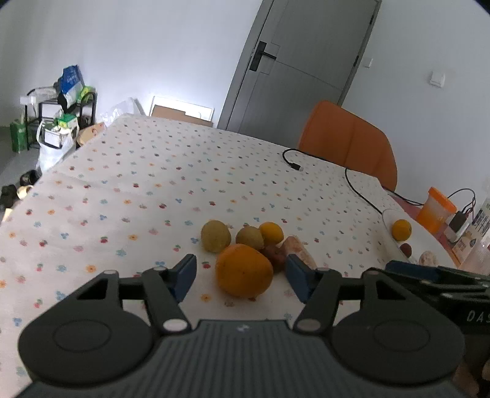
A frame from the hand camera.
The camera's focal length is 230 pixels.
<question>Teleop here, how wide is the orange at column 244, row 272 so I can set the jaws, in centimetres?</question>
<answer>Looks like 4.2 centimetres.</answer>
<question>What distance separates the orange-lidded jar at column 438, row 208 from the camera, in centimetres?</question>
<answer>I'd estimate 41.9 centimetres.</answer>
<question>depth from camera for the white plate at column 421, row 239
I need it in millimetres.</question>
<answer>Depth: 333 millimetres.</answer>
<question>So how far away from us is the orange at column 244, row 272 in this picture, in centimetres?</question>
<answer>I'd say 15.0 centimetres.</answer>
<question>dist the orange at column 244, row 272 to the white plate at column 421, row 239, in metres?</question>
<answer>About 0.384 metres.</answer>
